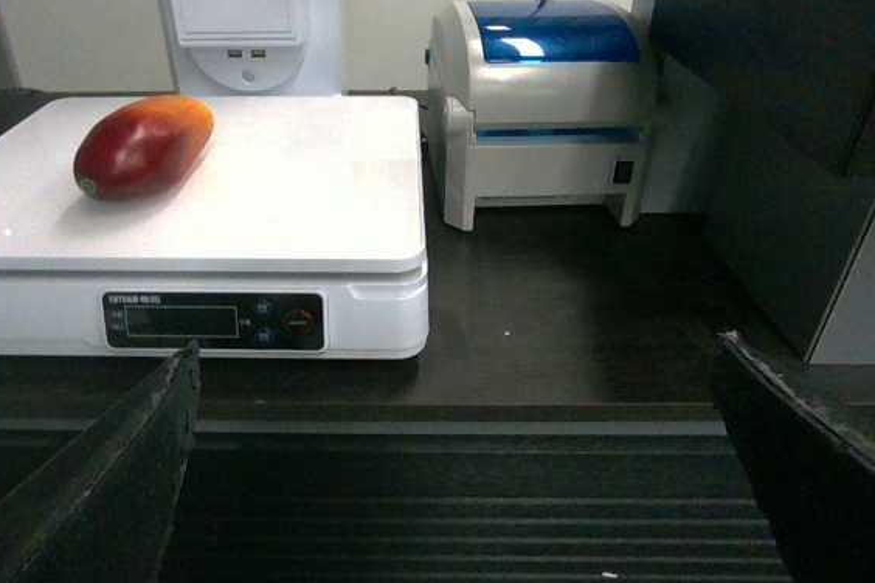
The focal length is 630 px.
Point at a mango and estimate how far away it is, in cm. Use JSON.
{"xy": [141, 148], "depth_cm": 39.0}
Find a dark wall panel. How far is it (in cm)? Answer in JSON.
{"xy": [784, 72], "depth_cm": 32.4}
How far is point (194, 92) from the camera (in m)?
0.685
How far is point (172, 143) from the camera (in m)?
0.406
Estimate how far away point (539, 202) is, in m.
0.555
